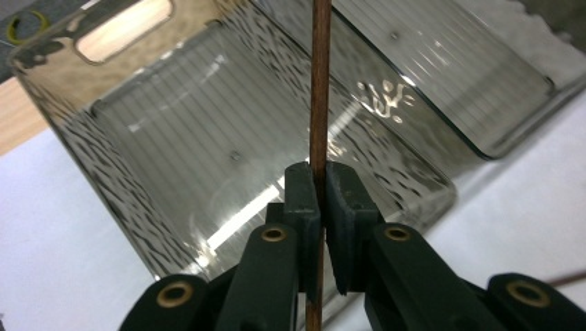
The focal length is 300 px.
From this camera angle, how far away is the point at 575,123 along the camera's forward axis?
0.828 feet

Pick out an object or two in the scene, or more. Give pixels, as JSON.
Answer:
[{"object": "thin brown wooden chopstick", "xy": [318, 88]}]

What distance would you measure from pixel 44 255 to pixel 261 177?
0.18m

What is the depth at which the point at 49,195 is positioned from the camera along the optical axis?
25.1 cm

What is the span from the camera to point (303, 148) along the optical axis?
9.89 inches

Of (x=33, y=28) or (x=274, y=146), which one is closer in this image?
(x=274, y=146)

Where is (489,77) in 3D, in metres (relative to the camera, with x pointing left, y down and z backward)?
(-0.175, -0.078, -0.265)

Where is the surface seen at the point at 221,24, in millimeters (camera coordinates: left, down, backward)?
(69, -137, -289)

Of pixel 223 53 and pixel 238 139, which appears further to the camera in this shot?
pixel 223 53

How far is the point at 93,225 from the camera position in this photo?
0.794ft

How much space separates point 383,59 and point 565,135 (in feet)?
0.61

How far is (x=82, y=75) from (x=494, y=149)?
1.136 feet

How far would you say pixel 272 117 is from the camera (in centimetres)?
26.0

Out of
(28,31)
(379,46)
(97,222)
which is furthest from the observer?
(28,31)

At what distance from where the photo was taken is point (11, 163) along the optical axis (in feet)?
0.85

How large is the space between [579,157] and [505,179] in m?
0.07

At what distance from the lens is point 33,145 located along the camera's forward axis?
0.27 metres

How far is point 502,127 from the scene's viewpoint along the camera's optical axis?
0.25 metres
